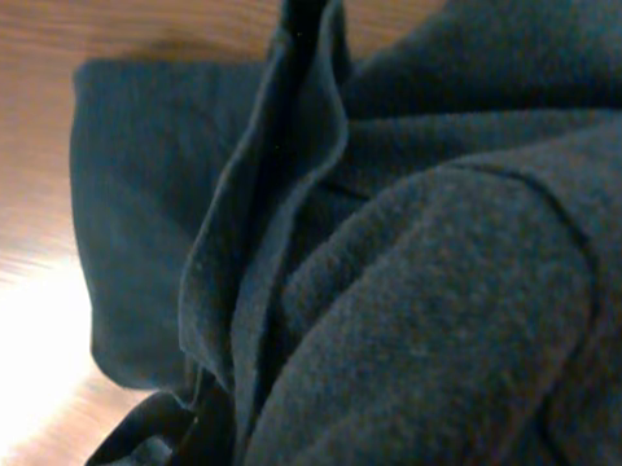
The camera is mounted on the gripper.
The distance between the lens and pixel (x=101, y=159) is 23.6 centimeters.
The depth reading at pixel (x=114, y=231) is 24.2 centimeters.
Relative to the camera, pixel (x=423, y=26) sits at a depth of 19.5 centimeters.
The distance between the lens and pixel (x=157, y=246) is 23.8 centimeters.
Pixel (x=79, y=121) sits 23.8 centimeters from the camera.
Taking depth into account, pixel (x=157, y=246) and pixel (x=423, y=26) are 17.9 centimeters apart.
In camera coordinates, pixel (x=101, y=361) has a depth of 26.4 centimeters.
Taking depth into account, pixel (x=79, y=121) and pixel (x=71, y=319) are 13.2 centimeters apart.
